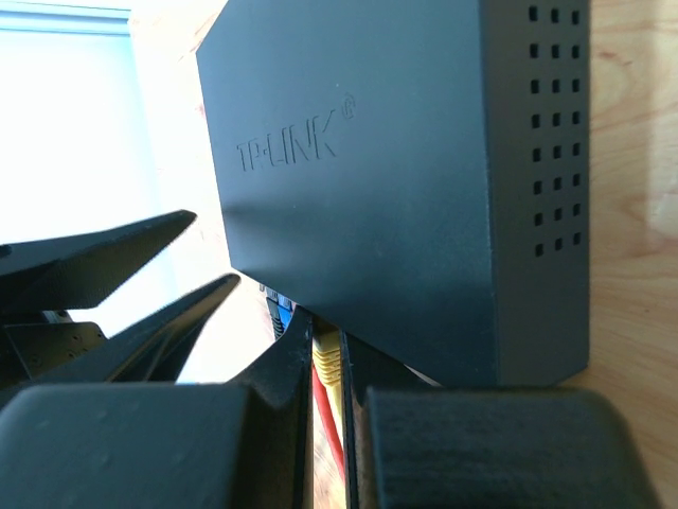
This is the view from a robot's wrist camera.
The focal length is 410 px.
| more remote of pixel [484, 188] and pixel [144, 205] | pixel [144, 205] |
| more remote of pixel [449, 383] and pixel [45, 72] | pixel [45, 72] |
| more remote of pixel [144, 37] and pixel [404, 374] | pixel [144, 37] |
